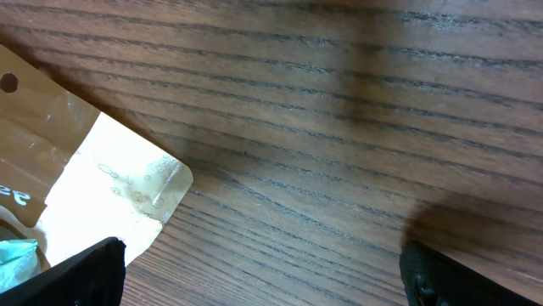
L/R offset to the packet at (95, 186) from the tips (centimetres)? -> For the packet at (95, 186): 7.2 centimetres left.
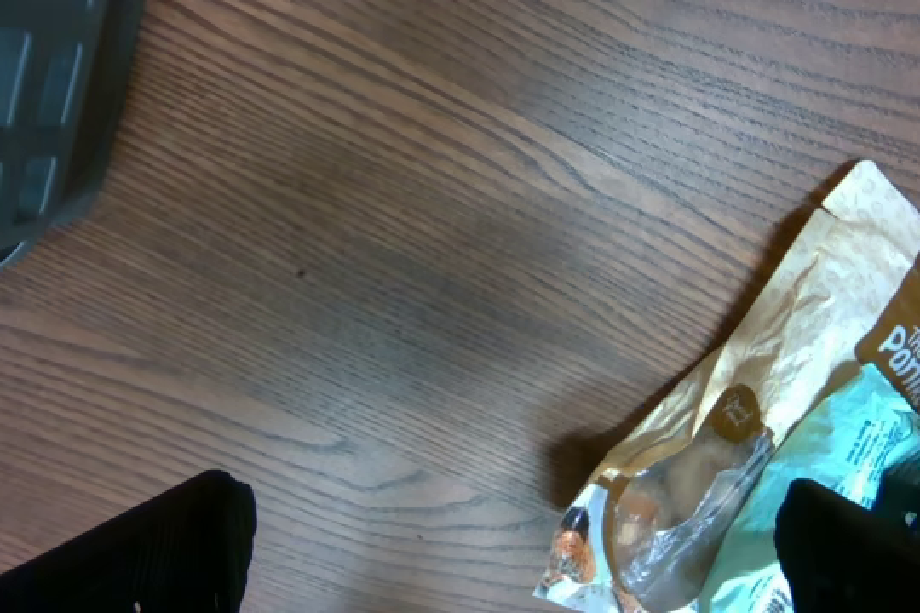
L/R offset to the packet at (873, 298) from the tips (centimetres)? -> For the packet at (873, 298): 14.7 centimetres right.
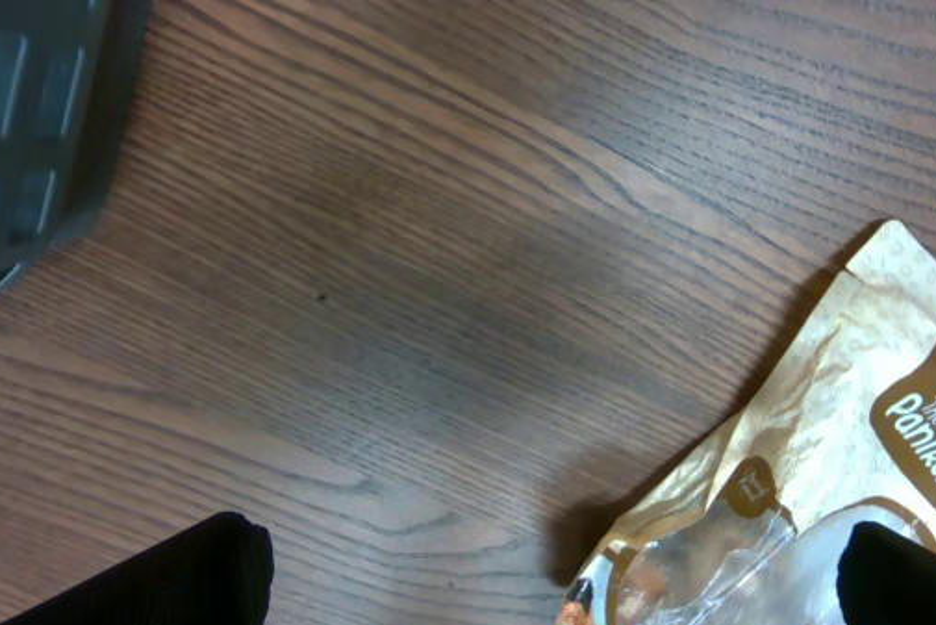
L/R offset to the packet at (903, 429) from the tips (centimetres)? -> For the packet at (903, 429): 13.6 centimetres right.
